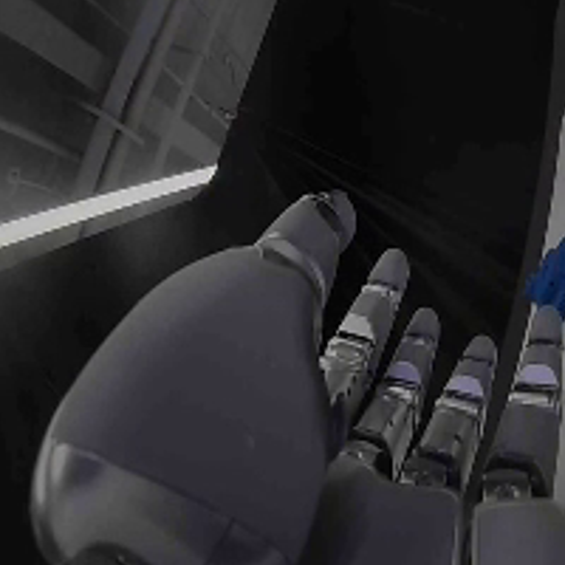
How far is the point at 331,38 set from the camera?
54.84 inches

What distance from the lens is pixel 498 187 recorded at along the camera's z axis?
3.487 feet

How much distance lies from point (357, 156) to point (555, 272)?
117.6 cm

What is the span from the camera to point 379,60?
128.0 centimetres

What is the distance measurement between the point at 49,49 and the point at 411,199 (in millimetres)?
2136

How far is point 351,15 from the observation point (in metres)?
1.339

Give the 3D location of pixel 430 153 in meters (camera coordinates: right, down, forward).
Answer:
(0.493, -0.330, 1.182)

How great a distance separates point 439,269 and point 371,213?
0.282m

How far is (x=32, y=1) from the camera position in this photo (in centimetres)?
165.6

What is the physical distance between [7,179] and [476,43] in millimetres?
2583

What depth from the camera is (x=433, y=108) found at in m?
1.174

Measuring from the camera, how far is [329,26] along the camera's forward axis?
1.401m

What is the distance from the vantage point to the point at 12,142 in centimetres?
195.1

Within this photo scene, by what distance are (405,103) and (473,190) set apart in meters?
0.342

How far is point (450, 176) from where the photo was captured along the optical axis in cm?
114.8

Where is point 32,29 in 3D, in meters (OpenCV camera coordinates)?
(-1.462, -1.152, 1.730)

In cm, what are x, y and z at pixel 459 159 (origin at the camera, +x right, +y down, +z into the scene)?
(57.0, -30.3, 113.1)
